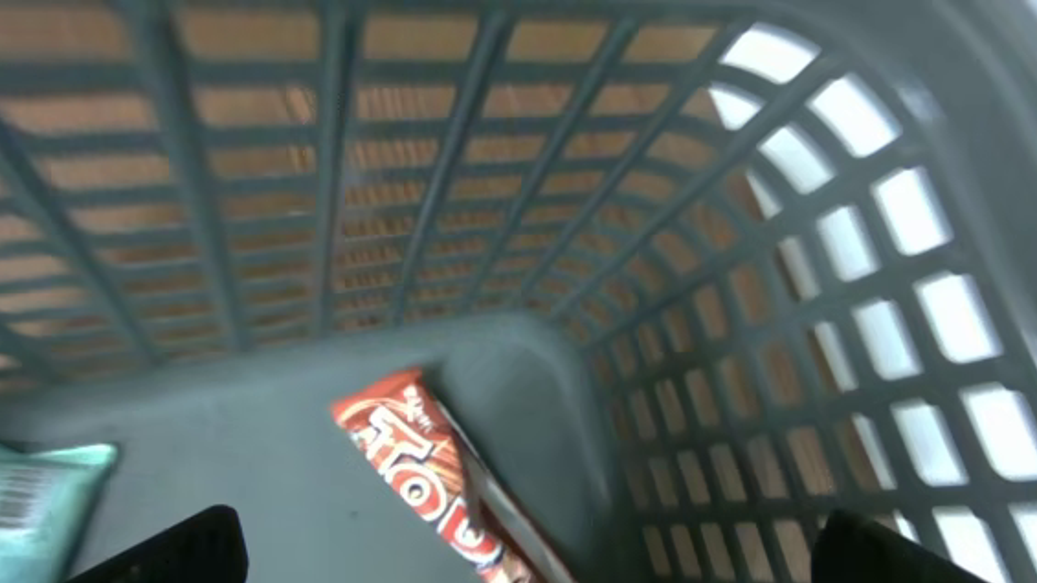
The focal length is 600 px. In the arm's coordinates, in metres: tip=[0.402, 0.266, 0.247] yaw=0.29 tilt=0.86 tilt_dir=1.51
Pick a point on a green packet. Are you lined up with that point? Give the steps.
Green packet: at (13, 495)
Where the gripper would land if lowered straight down: (355, 539)
Offset right in the image: about -0.137 m
Offset up in the image: about 0.015 m
Image right, in the arm's axes = (cos(yaw), sin(yaw)) = (cos(0.29), sin(0.29)) = (0.958, 0.286)
Image up, in the arm's axes = (-sin(yaw), cos(yaw)) = (-0.286, 0.958)
Move = offset right * image right + offset up * image up = -0.137 * (0.958, 0.286) + 0.015 * (-0.286, 0.958) = (-0.136, -0.025) m
Goal = tip + move = (0.402, 0.266) + (-0.136, -0.025) = (0.266, 0.241) m
Distance to move = sqrt((-0.136)^2 + (-0.025)^2) = 0.138 m
Lined up (within 0.02 m)? 0.138 >= 0.02, so no
